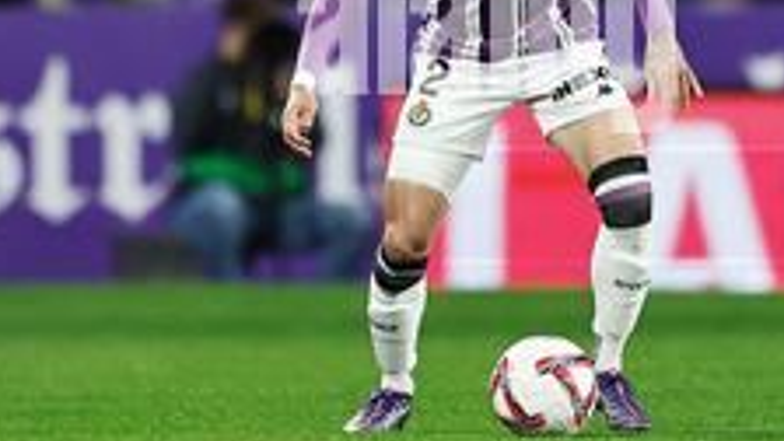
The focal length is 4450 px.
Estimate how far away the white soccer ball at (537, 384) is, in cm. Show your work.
Edges: (490, 384), (596, 384)
Physical size ≈ 31.6 cm
Size in pixels = 596 − 490 = 106 px
Distance from the camera = focal length × physical size ÷ size in pixels = 4450 × 31.6 ÷ 106 = 1326.6 cm
